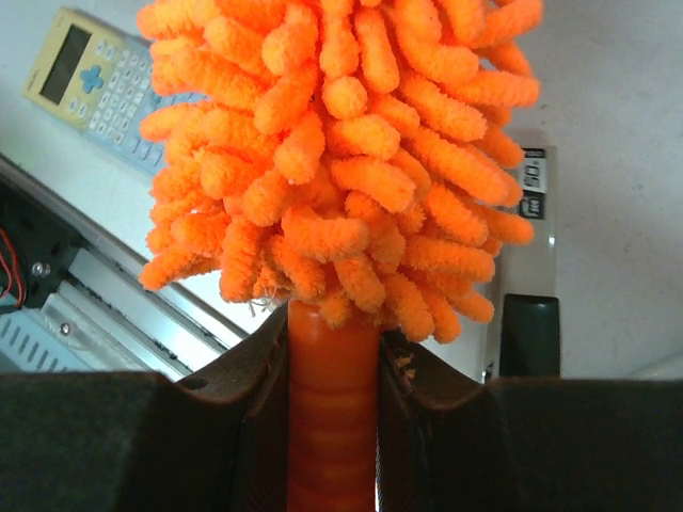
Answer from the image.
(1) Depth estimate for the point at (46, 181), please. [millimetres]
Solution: 337mm
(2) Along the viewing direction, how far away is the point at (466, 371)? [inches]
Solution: 10.1in
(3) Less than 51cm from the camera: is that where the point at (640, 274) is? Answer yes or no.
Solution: Yes
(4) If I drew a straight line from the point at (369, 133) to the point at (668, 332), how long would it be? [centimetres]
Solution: 23.8cm
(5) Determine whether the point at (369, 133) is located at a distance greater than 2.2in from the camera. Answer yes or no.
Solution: Yes
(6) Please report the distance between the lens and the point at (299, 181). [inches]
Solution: 3.2in
